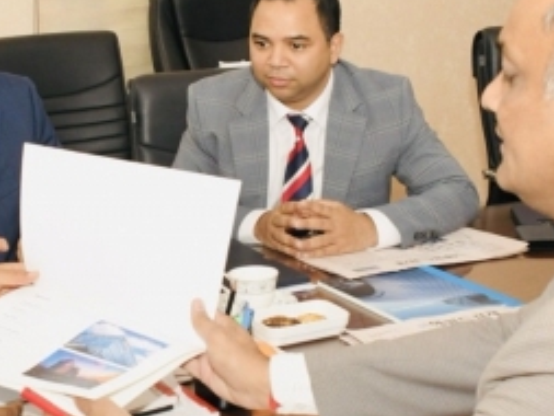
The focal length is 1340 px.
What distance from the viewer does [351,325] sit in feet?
7.21

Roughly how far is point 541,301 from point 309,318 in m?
0.79

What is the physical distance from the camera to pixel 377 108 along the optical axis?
309 centimetres

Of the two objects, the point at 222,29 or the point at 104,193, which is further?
the point at 222,29

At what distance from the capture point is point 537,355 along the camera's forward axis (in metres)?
1.22

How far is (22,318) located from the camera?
1934 mm

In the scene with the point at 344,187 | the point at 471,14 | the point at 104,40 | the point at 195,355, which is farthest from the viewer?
the point at 471,14

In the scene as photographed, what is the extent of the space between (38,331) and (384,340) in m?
0.50

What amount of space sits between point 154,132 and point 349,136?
1.74 feet

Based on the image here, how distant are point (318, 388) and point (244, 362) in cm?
15

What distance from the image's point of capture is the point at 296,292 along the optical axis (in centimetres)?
236

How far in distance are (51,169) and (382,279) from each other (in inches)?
28.4

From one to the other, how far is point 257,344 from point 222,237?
177mm

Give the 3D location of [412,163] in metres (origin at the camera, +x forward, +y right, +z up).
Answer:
(3.07, 0.30, 0.10)

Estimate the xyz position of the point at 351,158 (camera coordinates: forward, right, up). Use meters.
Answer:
(3.03, 0.16, 0.11)

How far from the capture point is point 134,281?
1.93 m

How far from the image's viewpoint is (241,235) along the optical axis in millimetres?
2807

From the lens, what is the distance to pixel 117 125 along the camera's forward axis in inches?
156

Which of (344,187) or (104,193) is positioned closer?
(104,193)

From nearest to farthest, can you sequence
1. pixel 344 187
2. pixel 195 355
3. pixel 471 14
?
pixel 195 355 → pixel 344 187 → pixel 471 14

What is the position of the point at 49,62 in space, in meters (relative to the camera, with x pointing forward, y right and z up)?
(3.82, -0.65, 0.41)

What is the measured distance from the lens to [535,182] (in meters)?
1.45
